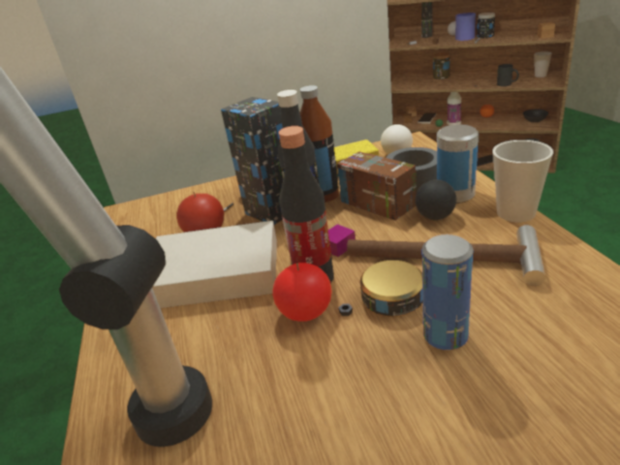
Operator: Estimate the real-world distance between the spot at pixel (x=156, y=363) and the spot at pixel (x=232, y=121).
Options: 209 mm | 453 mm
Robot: 453 mm
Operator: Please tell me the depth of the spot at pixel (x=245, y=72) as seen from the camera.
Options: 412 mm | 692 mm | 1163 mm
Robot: 1163 mm
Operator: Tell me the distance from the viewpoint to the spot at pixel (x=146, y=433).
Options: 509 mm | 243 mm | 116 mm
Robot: 509 mm
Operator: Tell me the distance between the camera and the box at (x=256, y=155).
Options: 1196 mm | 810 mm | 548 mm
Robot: 810 mm
